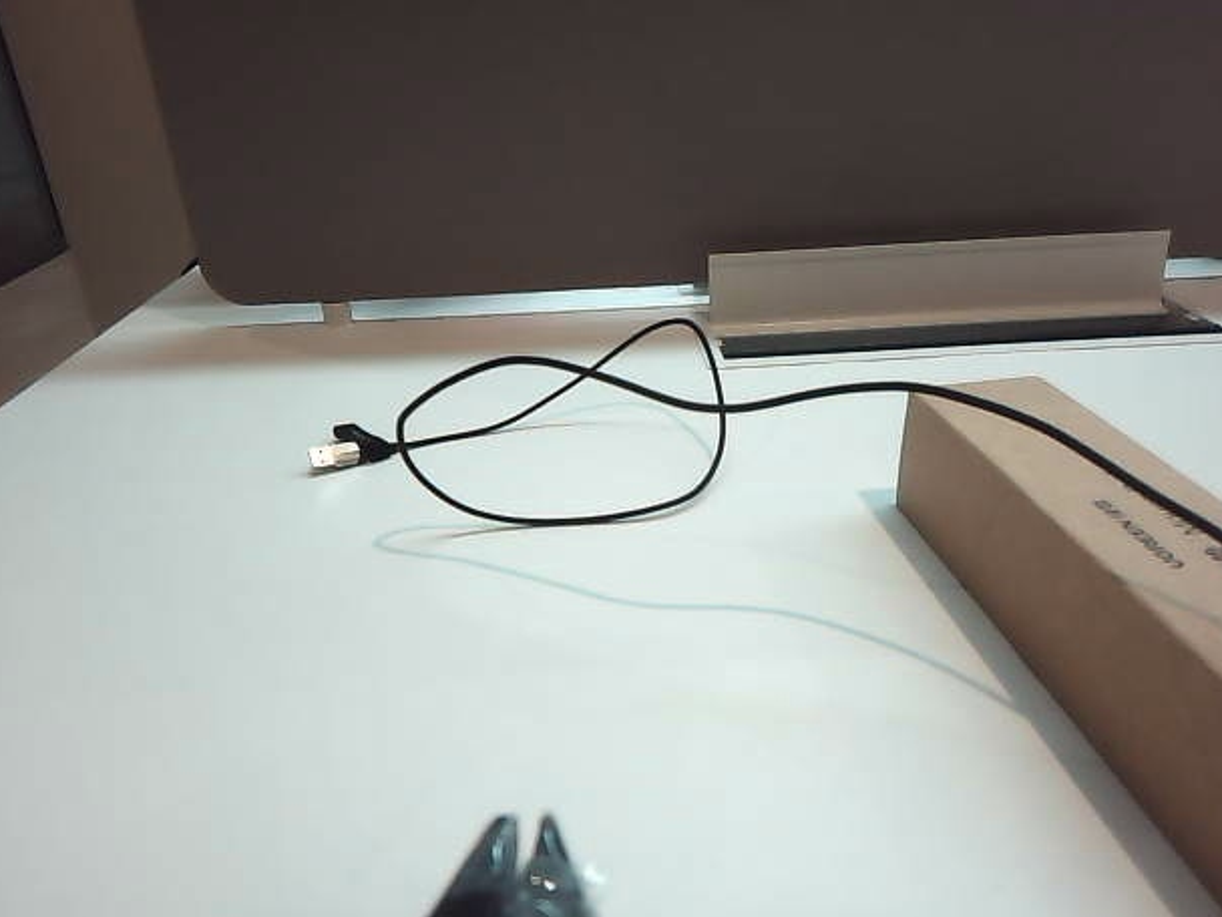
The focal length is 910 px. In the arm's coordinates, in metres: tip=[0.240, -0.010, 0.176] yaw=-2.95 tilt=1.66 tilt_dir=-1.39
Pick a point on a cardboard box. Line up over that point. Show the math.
Cardboard box: pixel (1112, 598)
Spot straight below the gripper: below the image
Error right in the image ≈ 0.166 m
Error up in the image ≈ 0.188 m
Image right, in the arm's axes = (cos(yaw), sin(yaw)) = (cos(-2.95), sin(-2.95)) = (-0.982, -0.190)
Image up, in the arm's axes = (-sin(yaw), cos(yaw)) = (0.190, -0.982)
Move = error right · image right + error up · image up = 0.166 · (-0.982, -0.190) + 0.188 · (0.190, -0.982) = (-0.127, -0.216) m
Target = tip + move = (0.240, -0.010) + (-0.127, -0.216) = (0.113, -0.226) m
Length of the move = √((-0.127)² + (-0.216)²) = 0.251 m
Lined up before moving (within 0.02 m)? 0.251 ≥ 0.02, so no
